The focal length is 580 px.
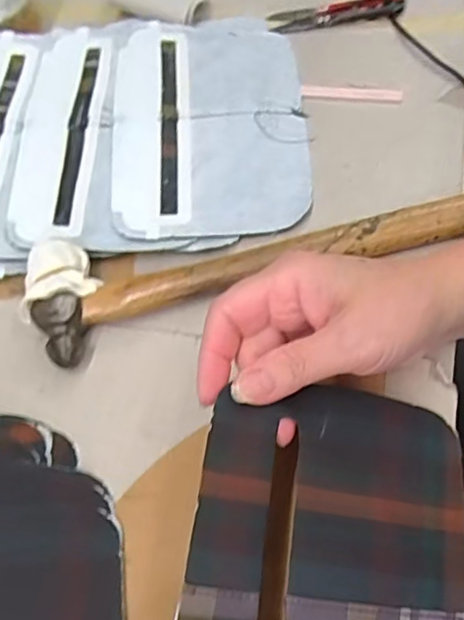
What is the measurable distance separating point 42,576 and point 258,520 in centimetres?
11.1

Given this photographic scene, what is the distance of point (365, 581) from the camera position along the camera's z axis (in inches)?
9.49

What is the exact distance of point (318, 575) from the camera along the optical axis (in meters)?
0.239

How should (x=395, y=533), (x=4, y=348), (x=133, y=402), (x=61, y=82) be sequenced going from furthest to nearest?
1. (x=61, y=82)
2. (x=4, y=348)
3. (x=133, y=402)
4. (x=395, y=533)

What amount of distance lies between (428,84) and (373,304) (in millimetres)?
234

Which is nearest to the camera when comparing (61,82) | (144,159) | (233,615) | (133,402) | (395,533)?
(233,615)

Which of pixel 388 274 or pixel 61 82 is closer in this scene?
pixel 388 274

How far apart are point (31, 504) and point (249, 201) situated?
220 millimetres

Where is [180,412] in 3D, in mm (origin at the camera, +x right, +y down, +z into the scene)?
(-27, 58, 321)

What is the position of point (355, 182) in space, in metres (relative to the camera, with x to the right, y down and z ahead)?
(0.083, -0.083, 0.388)

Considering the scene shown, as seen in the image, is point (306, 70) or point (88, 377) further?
point (306, 70)

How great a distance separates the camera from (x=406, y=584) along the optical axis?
24.4cm

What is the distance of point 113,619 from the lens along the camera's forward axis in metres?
0.267

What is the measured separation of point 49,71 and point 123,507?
326 mm

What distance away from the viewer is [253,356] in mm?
281

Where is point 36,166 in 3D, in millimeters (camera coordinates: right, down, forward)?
(-129, -93, 426)

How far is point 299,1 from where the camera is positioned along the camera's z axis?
1.611ft

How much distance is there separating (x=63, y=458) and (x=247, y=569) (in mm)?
135

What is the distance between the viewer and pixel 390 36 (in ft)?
1.475

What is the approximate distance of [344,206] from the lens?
379 millimetres

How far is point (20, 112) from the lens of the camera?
45.2cm

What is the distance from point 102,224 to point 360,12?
0.260m

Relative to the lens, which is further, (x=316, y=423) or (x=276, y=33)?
(x=276, y=33)
